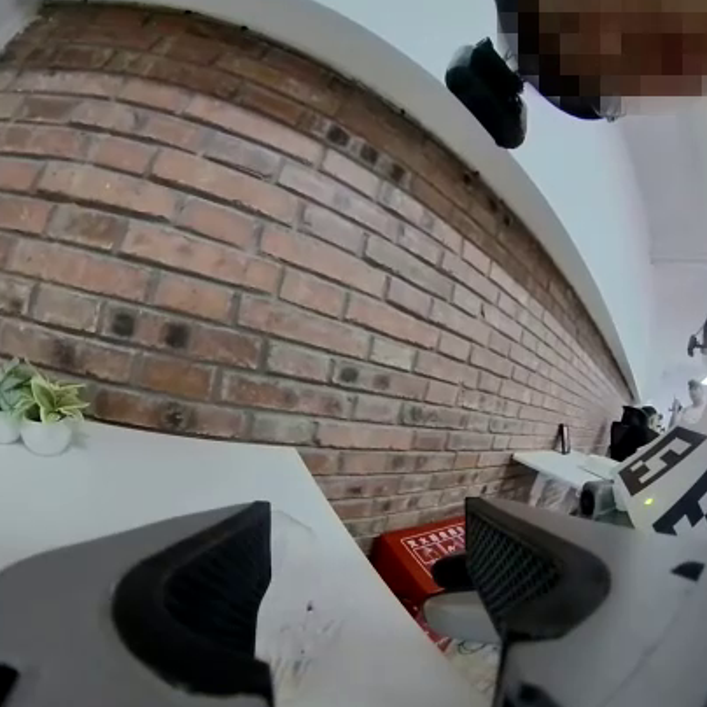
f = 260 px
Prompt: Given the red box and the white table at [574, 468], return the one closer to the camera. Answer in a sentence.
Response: The red box is closest.

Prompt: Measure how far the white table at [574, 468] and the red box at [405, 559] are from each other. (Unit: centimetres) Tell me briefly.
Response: Just about 83.6 cm.

